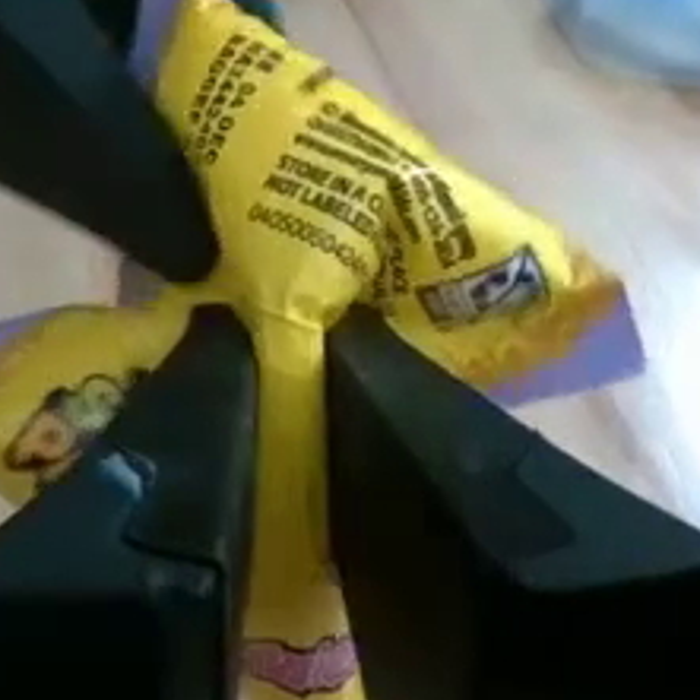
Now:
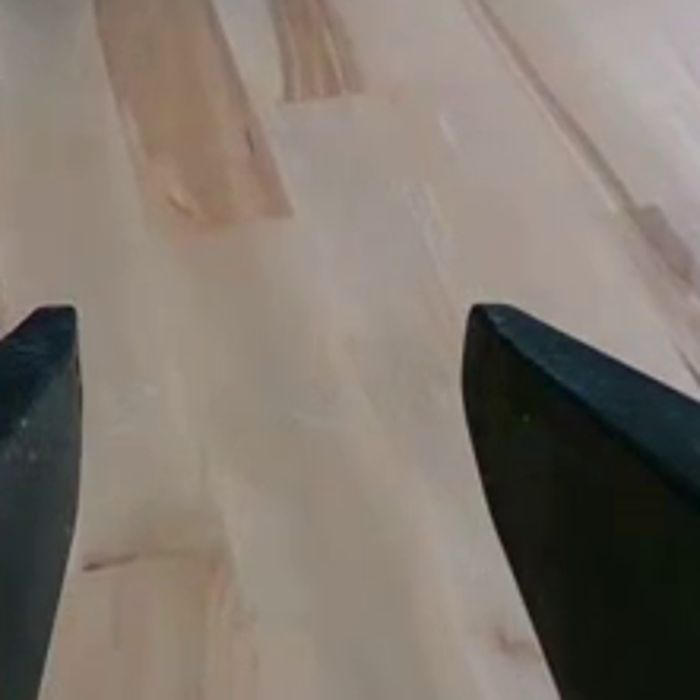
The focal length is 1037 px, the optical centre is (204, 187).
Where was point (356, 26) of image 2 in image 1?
hidden
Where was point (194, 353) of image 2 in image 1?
hidden
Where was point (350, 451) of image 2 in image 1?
hidden
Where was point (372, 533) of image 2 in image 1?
hidden
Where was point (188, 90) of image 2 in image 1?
hidden
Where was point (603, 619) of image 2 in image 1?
on the gripper
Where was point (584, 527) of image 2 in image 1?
on the gripper
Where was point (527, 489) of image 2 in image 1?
on the gripper
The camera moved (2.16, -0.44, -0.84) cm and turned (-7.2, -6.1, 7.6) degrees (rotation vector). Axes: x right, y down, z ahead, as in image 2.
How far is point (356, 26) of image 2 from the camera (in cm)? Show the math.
In image 1: hidden, so can't triangulate
Estimated depth ≈ 36.8 cm
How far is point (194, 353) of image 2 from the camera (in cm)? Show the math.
In image 1: hidden, so can't triangulate
Estimated depth ≈ 26.8 cm
